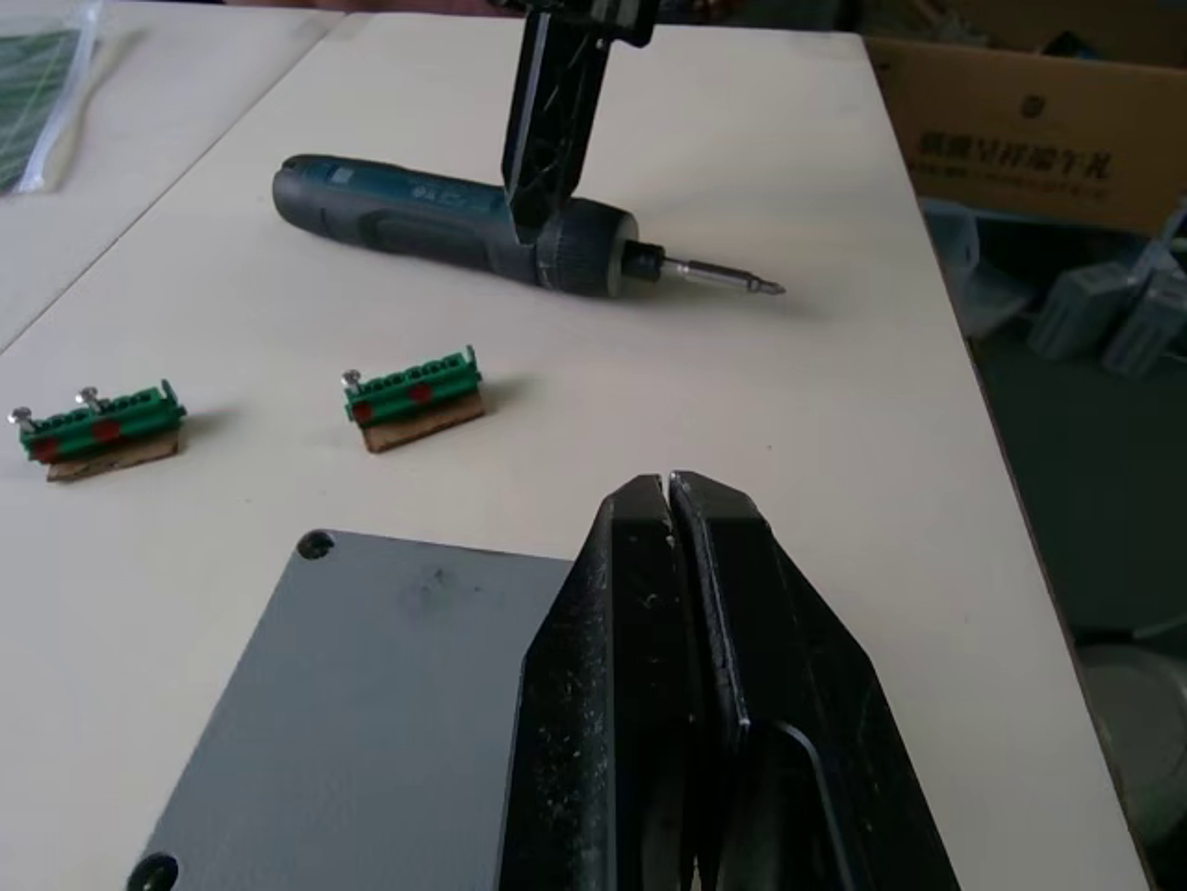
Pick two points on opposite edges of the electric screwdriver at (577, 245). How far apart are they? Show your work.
True size ≈ 23.3 cm
Endpoints: (272, 185), (780, 286)
Size in pixels = sqrt((780 - 272)^2 + (286 - 185)^2) = 518 px
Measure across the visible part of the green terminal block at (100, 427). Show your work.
True size ≈ 2.2 cm
Endpoints: (89, 389), (107, 449)
Size in pixels = sqrt((107 - 89)^2 + (449 - 389)^2) = 63 px
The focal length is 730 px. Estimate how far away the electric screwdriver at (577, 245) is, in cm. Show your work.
Depth = focal length * true size / size in pixels = 730 * 23.3 / 518 = 32.8 cm
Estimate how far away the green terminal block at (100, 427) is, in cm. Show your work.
Depth = focal length * true size / size in pixels = 730 * 2.2 / 63 = 25.5 cm
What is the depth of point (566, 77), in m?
0.240
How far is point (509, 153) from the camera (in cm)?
25.8
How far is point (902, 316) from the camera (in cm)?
30.8
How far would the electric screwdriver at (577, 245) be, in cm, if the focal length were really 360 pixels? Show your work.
Depth = focal length * true size / size in pixels = 360 * 23.3 / 518 = 16.2 cm
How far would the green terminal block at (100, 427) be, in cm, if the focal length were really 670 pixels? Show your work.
Depth = focal length * true size / size in pixels = 670 * 2.2 / 63 = 23.4 cm
